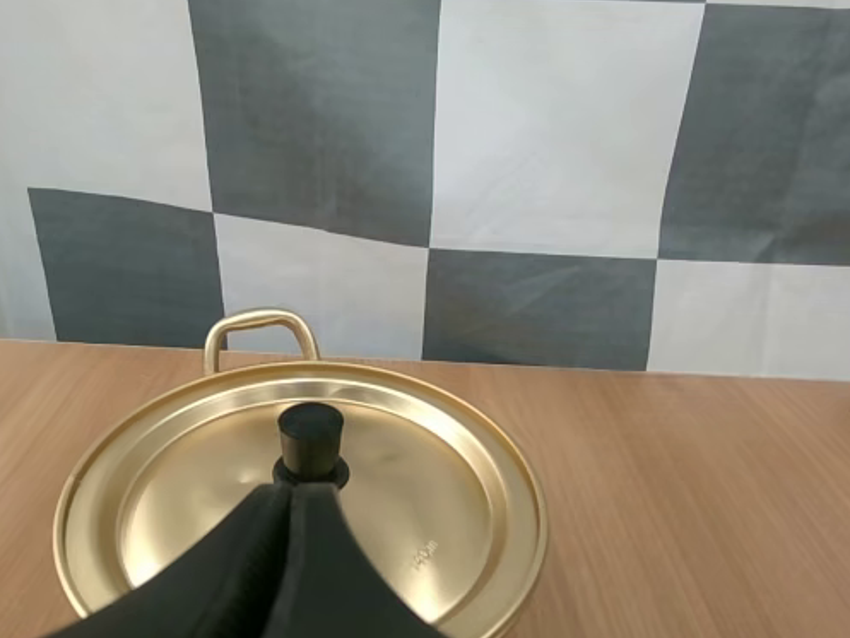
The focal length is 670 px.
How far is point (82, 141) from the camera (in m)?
0.479
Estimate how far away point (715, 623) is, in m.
0.279
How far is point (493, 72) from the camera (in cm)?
41.7
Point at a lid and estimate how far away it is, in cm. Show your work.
Location: (425, 524)
Edges: (87, 454), (541, 496)
Apparent span = √((541 - 87)² + (496 - 454)²) = 456 px
Actual span ≈ 17.1 cm
Depth = focal length · actual span / apparent span = 670 · 17.1 / 456 = 25.1 cm
